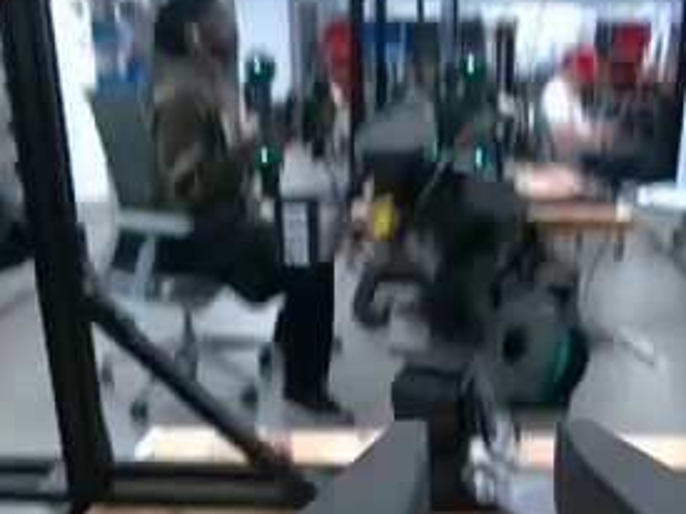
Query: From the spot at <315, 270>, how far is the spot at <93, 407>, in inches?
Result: 69.6 inches
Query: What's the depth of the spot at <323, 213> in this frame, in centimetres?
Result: 240.3 centimetres
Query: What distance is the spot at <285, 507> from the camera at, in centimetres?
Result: 80.4 centimetres
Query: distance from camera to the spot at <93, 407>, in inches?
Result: 32.1 inches
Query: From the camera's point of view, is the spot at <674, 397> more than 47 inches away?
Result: Yes
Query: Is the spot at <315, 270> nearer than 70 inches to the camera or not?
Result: No
